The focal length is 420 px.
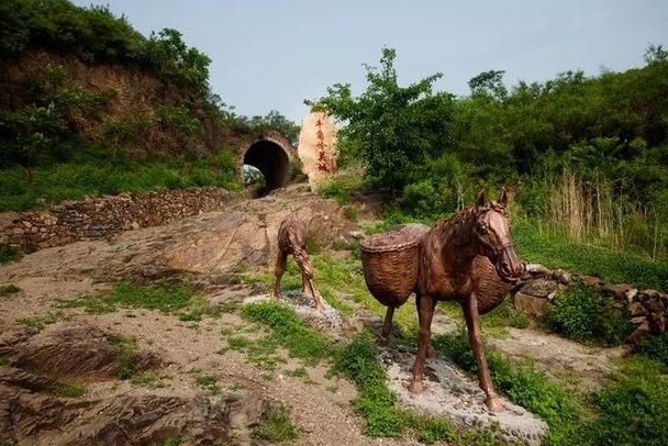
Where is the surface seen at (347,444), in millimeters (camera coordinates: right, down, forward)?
(147, 2334, 4370)

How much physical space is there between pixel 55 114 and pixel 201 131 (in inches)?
286

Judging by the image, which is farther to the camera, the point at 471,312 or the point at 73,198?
the point at 73,198

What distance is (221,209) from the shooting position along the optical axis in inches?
641

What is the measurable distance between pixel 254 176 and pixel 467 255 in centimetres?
3904

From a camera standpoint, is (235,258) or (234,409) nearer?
(234,409)

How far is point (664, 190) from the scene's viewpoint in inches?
402

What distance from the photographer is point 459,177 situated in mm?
13014

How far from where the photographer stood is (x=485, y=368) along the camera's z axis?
15.7 ft

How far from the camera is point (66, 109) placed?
1564 cm

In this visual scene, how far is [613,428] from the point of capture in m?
4.56

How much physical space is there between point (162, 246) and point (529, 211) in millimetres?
10281

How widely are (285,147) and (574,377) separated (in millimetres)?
19809

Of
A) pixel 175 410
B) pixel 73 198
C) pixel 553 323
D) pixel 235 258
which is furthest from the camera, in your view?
pixel 73 198

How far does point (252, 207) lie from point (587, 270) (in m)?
9.90

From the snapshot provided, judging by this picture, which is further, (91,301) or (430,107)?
(430,107)

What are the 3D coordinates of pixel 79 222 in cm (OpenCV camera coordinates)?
(-771, -2, 1270)

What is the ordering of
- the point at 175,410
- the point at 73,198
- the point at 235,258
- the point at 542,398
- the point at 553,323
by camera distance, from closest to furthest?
1. the point at 175,410
2. the point at 542,398
3. the point at 553,323
4. the point at 235,258
5. the point at 73,198

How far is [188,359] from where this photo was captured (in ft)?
19.4

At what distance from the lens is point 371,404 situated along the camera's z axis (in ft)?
16.0

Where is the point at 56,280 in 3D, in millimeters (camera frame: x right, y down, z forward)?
(-6149, 1279, 9287)

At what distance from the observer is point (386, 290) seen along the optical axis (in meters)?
5.19

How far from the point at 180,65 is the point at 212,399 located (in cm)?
1878
